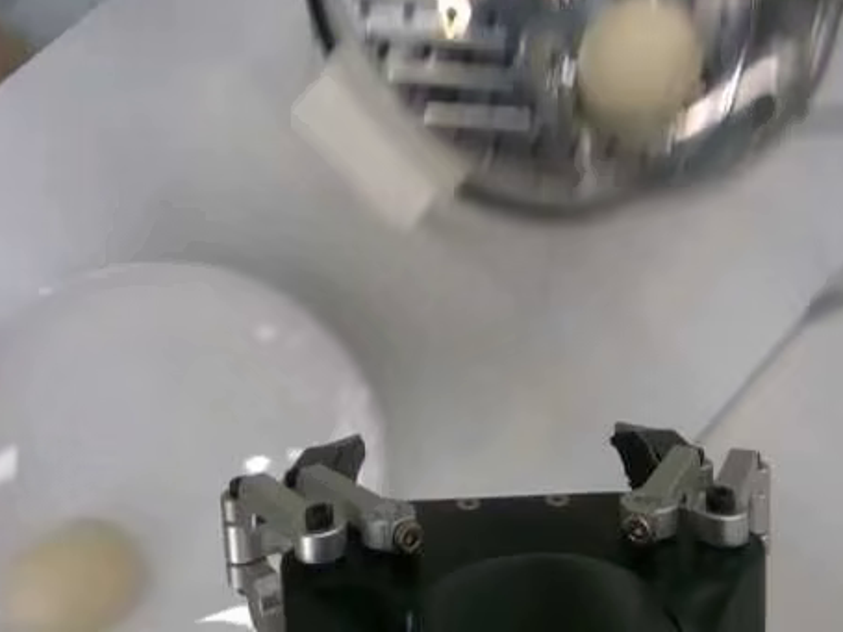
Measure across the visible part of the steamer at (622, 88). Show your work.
True size ≈ 27.3 cm
Edges: (308, 88), (817, 88)
Apparent size = 817 - 308 = 509 px
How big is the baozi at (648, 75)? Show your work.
True size ≈ 7.6 cm
Edges: (590, 23), (683, 107)
Apparent size = sqrt((683 - 590)^2 + (107 - 23)^2) = 125 px
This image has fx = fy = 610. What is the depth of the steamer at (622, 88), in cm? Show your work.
Depth = focal length * true size / apparent size = 610 * 27.3 / 509 = 32.7 cm
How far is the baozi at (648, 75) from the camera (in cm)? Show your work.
Depth = focal length * true size / apparent size = 610 * 7.6 / 125 = 37.1 cm
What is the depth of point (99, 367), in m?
0.441
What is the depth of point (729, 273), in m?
0.579
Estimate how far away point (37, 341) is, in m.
0.430
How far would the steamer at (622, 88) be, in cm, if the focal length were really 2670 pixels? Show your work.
Depth = focal length * true size / apparent size = 2670 * 27.3 / 509 = 143.2 cm
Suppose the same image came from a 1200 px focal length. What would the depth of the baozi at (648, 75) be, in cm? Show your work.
Depth = focal length * true size / apparent size = 1200 * 7.6 / 125 = 73.0 cm
